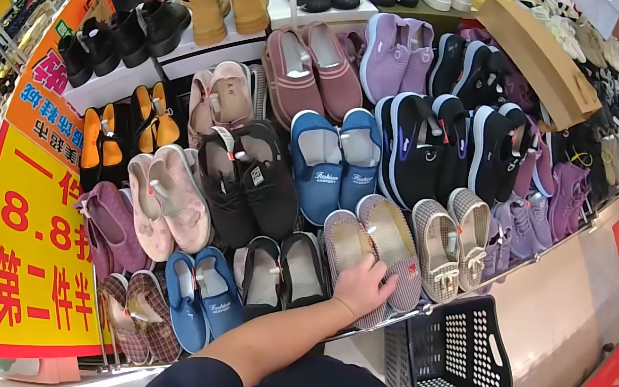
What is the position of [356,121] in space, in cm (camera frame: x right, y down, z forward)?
(9.3, -14.2, 55.5)

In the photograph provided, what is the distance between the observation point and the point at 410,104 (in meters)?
0.513

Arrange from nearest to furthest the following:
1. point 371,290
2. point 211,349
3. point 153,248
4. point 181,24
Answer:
point 211,349 → point 371,290 → point 153,248 → point 181,24

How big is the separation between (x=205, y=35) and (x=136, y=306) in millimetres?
650

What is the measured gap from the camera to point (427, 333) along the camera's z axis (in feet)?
4.015

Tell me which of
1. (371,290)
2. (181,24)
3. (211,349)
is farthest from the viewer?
(181,24)

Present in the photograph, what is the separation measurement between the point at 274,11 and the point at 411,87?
0.398 m

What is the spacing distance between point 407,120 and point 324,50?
0.784 ft

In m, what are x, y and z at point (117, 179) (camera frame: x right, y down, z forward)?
(-0.582, -0.055, 0.751)

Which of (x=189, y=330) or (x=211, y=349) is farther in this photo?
(x=189, y=330)

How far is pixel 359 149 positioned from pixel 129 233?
1.792 ft

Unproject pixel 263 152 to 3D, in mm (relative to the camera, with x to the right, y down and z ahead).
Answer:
(-89, -80, 562)

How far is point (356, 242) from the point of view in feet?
1.817

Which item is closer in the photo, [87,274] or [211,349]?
[211,349]

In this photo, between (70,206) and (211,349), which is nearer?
(211,349)

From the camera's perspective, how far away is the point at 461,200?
52.6 centimetres

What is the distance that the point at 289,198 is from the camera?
1.797 ft

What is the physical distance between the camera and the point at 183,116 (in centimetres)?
69.8

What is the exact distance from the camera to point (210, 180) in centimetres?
51.7

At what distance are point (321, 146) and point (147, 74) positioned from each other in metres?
0.508

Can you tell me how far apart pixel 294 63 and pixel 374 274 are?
460 mm

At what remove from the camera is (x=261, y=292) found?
573mm

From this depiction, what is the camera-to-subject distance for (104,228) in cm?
54.1
